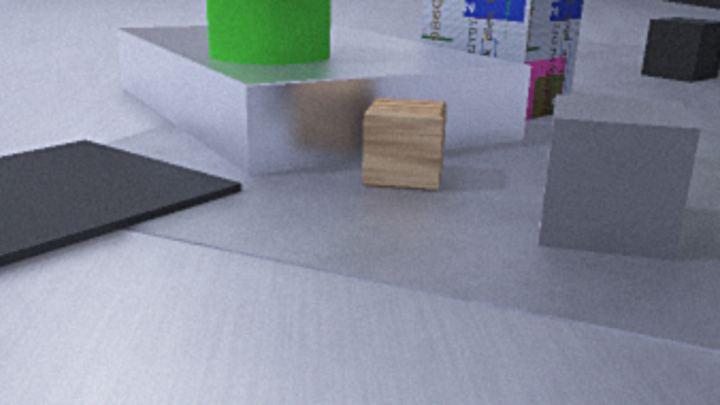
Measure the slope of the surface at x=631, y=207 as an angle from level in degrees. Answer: 90 degrees.
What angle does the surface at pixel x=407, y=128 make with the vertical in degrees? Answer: 1 degree.
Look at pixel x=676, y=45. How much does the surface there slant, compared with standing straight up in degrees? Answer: 0 degrees.
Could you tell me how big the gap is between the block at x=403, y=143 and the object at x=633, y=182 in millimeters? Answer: 35 mm.
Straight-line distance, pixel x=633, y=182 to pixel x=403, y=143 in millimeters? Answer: 80 mm.
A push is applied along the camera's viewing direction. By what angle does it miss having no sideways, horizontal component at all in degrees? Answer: 72 degrees.
